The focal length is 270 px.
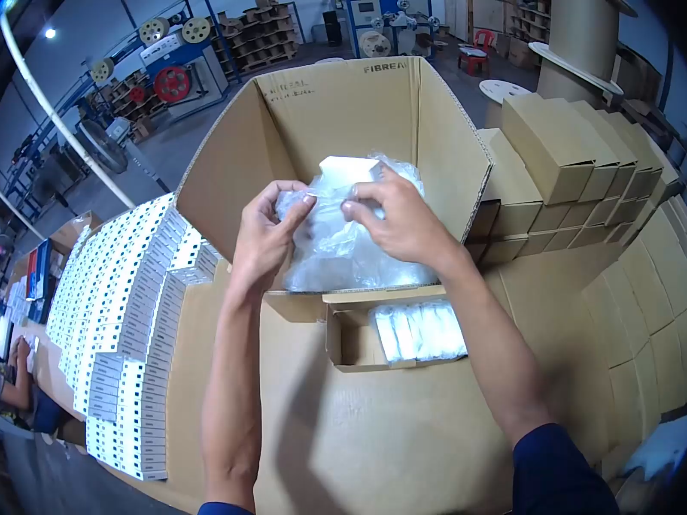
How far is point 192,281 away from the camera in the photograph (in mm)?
610

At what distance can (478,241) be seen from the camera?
477mm

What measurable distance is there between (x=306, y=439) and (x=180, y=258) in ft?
1.648

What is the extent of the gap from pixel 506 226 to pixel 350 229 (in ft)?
1.134

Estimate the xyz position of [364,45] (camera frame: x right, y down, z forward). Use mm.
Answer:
(339, -2854, 2718)

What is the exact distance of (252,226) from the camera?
0.896 ft

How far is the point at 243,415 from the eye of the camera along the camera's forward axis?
0.249 metres

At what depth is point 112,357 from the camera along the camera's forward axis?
1.249ft

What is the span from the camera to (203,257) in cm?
57.9

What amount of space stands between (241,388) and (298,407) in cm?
23.0

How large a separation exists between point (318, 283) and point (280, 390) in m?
0.226

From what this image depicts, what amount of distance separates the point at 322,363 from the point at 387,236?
323 millimetres

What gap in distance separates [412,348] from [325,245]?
0.212 m

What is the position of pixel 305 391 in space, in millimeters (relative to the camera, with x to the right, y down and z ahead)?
(-70, 254, 453)

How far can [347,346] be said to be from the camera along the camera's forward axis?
0.496m

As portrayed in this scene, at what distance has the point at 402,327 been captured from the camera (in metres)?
0.405

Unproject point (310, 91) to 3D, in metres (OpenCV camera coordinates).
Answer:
(-0.054, -0.291, 0.395)

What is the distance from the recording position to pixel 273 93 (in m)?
0.391
